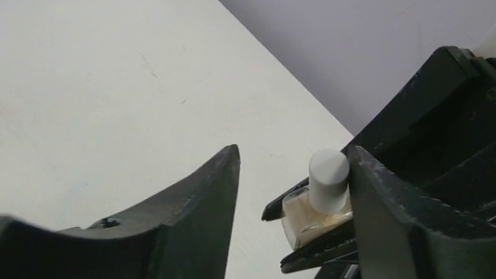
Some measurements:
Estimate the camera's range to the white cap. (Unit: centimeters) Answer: 14 cm
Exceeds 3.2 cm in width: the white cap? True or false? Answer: False
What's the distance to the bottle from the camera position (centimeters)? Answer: 16 cm
